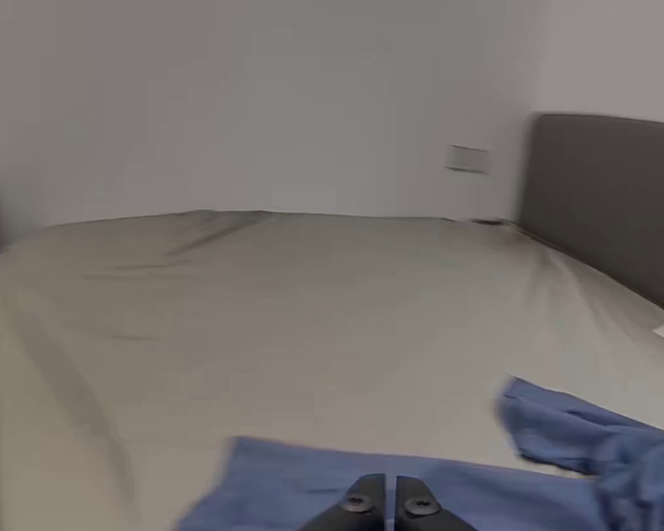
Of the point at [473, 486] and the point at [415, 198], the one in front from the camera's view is the point at [473, 486].
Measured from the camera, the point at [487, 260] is 97 centimeters away.
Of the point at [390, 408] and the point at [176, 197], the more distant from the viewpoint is the point at [176, 197].
